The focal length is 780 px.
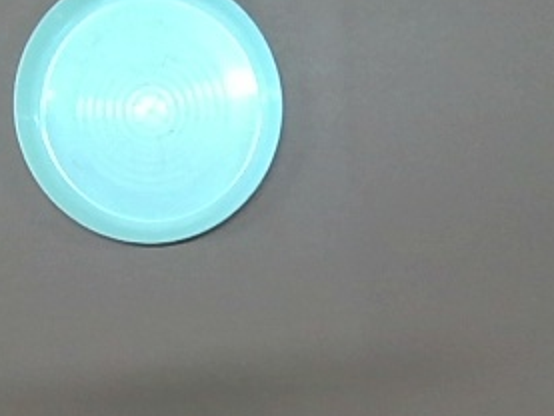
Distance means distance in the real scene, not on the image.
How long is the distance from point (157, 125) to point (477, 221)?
239 millimetres

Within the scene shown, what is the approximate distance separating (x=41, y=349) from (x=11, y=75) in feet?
0.643

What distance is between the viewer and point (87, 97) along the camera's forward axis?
0.553 metres

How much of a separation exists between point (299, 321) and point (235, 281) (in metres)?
0.055

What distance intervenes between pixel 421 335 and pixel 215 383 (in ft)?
0.511

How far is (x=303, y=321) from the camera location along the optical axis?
1.857 feet

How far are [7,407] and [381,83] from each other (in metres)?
0.359

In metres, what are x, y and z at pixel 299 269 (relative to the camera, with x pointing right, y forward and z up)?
(0.015, 0.565, -0.045)

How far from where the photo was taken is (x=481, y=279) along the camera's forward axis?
0.575 m

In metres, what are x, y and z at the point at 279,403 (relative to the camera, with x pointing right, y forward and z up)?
(0.001, 0.565, -0.145)

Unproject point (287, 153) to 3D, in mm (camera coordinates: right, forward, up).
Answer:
(6, 564, 38)

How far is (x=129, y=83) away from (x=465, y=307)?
0.290 metres

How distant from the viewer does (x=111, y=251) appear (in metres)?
0.556

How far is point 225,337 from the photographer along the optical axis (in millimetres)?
562

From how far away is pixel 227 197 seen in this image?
21.90 inches

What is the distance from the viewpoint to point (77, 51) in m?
0.552

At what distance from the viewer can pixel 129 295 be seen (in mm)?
557

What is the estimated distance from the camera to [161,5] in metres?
0.555
